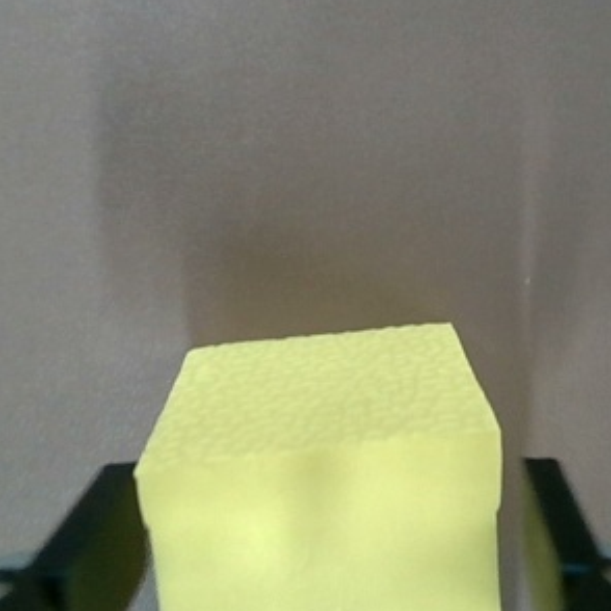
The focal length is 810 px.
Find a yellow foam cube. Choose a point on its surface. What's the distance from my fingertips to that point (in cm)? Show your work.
Where the fingertips would meet: at (331, 487), depth ≈ 16.4 cm
Yellow foam cube: at (319, 472), depth ≈ 12.4 cm
Forward = object depth - fingertip depth = 12.4 - 16.4 = -4.0 cm
Right of the fingertips ≈ 0.1 cm
Down from the fingertips ≈ -1.7 cm
Straight-line distance = √(forward² + right² + down²) = √((-4.0)² + 0.1² + (-1.7)²) = 4.3 cm
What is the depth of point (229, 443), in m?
0.128
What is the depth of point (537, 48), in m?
0.180
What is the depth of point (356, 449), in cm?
12.5
